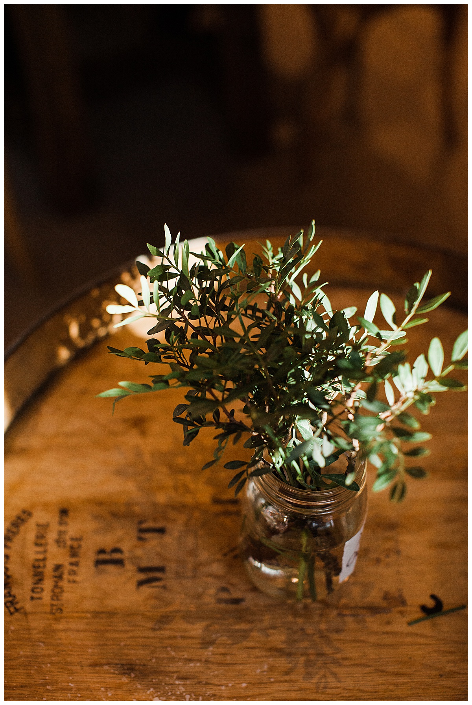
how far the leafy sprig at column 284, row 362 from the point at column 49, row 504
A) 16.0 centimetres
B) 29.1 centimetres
B
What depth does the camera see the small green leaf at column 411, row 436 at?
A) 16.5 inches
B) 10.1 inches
A
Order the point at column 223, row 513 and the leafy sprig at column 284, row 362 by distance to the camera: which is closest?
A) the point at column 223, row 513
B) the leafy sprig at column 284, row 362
B
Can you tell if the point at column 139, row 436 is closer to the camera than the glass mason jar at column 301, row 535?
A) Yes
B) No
B
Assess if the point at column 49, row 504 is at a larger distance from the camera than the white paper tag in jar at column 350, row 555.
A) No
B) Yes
B
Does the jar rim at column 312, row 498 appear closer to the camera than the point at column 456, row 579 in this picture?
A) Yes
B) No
A
